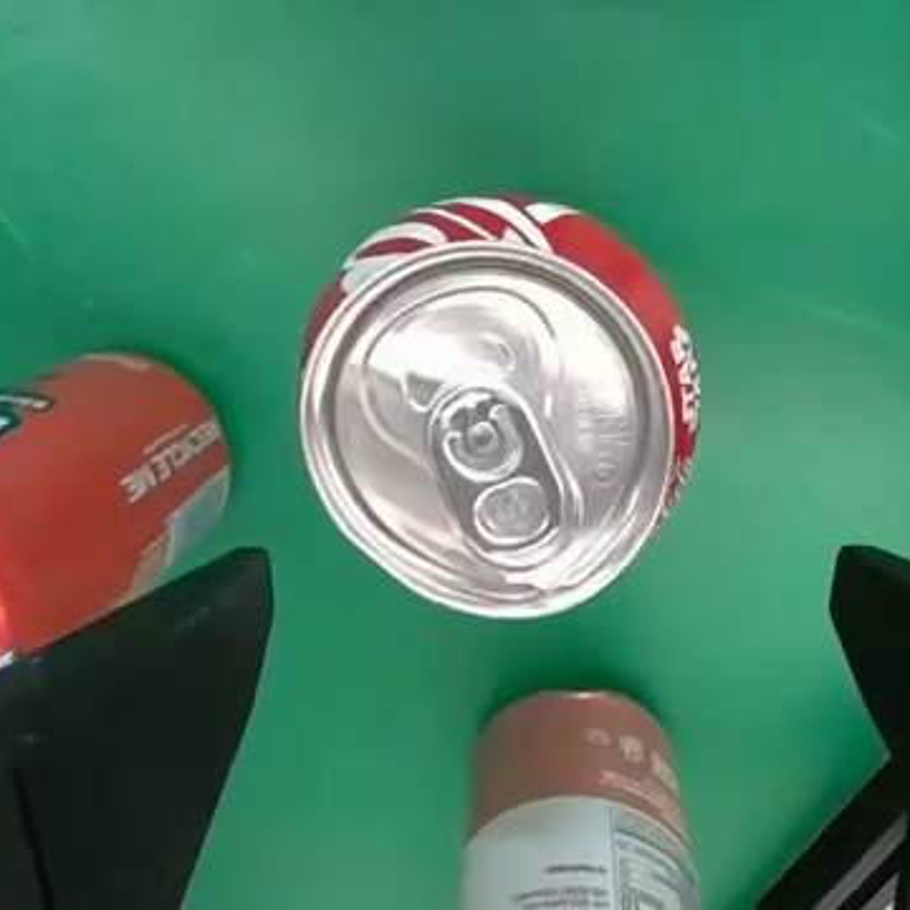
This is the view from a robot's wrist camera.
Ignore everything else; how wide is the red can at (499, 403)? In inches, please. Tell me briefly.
Maybe 2.3 inches.
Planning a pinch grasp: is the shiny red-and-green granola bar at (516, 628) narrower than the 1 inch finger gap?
This photo doesn't show any shiny red-and-green granola bar.
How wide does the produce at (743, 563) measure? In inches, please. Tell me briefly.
No produce in view, so I can't say.
